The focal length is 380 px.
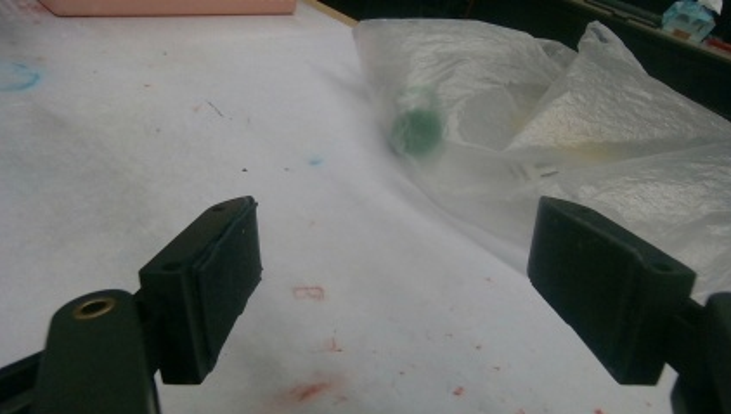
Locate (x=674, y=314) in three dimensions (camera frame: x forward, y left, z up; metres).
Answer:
(0.067, -0.055, -0.019)

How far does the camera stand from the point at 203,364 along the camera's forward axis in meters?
0.070

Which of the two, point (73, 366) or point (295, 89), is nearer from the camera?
point (73, 366)

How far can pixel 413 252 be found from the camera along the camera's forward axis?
0.208 m

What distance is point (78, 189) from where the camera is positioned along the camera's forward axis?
7.16 inches

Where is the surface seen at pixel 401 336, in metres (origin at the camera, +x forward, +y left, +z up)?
(0.165, -0.016, -0.057)

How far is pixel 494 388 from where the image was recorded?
157 millimetres

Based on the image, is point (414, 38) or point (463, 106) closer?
point (463, 106)

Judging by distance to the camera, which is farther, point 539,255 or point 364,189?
point 364,189

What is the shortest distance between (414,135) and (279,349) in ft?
0.565

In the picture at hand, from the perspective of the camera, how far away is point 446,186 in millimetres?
257

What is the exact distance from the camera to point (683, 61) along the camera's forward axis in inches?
34.39

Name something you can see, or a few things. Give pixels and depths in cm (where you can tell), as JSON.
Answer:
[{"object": "bag", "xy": [555, 130]}, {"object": "green cap", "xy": [414, 130], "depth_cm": 26.4}]

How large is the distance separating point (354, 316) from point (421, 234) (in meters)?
0.074

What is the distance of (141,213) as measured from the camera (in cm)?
18.0

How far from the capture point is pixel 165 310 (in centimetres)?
6.6

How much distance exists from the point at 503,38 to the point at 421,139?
115 millimetres

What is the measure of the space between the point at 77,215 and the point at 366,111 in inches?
8.77
